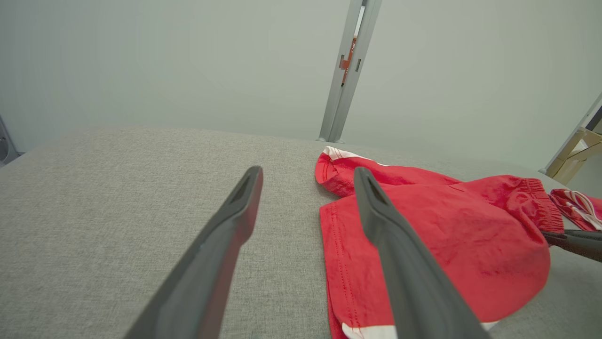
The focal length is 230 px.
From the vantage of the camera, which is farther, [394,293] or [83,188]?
[83,188]

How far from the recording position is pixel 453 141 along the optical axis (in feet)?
2.729

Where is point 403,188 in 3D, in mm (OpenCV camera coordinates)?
(133, 33, 294)

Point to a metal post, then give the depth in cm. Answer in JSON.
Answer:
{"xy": [345, 70], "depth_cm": 66.7}

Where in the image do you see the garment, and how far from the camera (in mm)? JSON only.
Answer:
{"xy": [447, 226], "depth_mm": 249}

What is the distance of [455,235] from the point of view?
0.247m

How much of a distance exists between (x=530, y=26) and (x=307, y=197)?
0.886 metres

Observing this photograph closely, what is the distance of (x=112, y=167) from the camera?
276mm

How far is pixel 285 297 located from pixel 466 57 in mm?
829

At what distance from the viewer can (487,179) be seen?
13.19 inches

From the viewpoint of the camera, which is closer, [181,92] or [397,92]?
[181,92]

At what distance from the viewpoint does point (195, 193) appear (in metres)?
0.259

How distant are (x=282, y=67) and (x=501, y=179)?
0.552 meters

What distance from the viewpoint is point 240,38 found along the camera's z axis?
59.6 cm

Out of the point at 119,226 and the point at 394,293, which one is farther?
the point at 119,226

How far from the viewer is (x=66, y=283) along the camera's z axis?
161mm

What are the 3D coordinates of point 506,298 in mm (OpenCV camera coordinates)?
(194, 128, 205)

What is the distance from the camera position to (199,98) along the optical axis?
2.189 feet

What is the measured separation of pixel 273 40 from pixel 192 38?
208 millimetres
